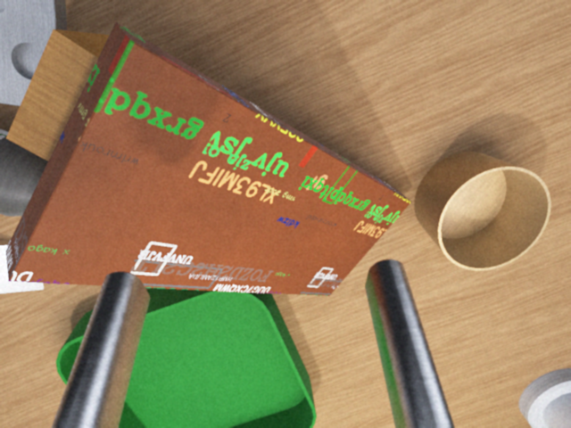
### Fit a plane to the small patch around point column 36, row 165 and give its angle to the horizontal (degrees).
63

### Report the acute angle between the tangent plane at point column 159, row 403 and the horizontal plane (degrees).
0

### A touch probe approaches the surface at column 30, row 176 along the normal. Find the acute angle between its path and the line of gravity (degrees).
44

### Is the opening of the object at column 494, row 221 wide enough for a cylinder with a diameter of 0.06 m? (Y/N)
Y

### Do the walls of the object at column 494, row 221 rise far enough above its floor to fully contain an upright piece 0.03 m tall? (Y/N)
Y

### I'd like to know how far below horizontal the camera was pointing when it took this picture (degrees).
66

